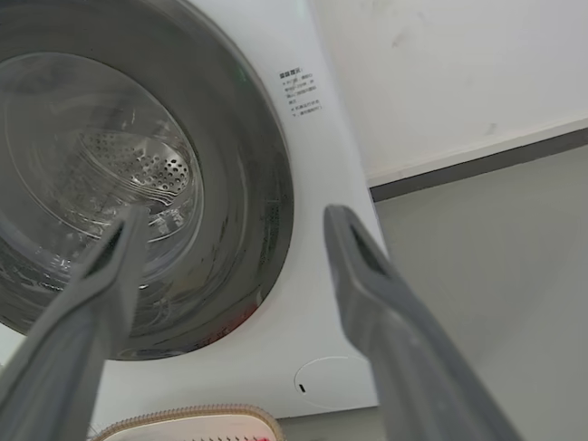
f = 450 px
Does pixel (416, 123) lie beyond 240 cm of the camera?
Answer:
No
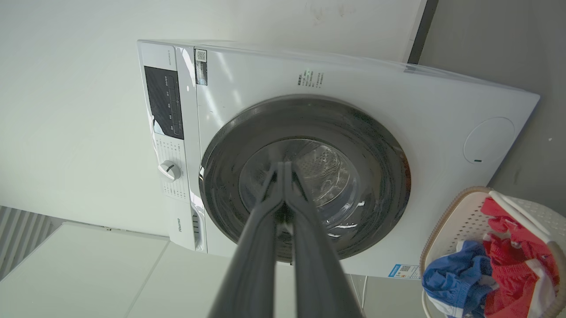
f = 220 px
Does pixel (201, 160) lie beyond 20 cm of the camera?
Answer:
Yes
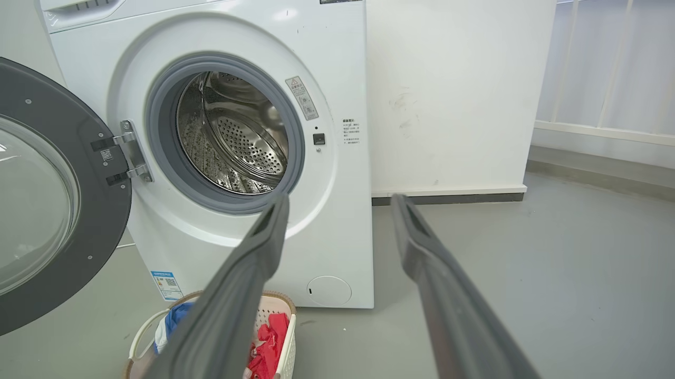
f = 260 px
Does pixel (189, 207) lie beyond 93 cm of the camera?
Answer:
No
